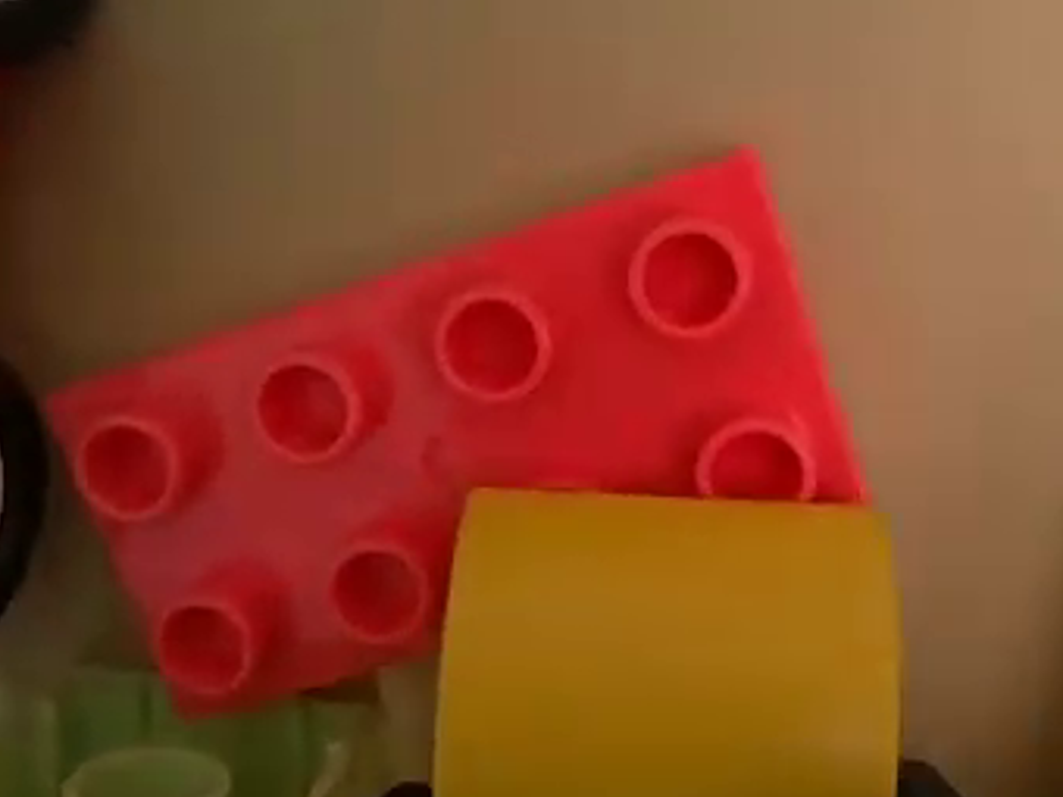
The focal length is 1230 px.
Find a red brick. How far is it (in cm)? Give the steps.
Location: (426, 423)
Endpoints: (117, 563), (811, 321)
Span in the image = sqrt((811 - 117)^2 + (563 - 321)^2) = 735 px
True span ≈ 6.2 cm
Distance from the camera = focal length * true span / span in the image = 1230 * 6.2 / 735 = 10.4 cm
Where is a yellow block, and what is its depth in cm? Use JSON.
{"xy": [670, 651], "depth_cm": 8.4}
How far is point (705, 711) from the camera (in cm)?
8.3
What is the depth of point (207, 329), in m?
0.112
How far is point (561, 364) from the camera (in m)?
0.097
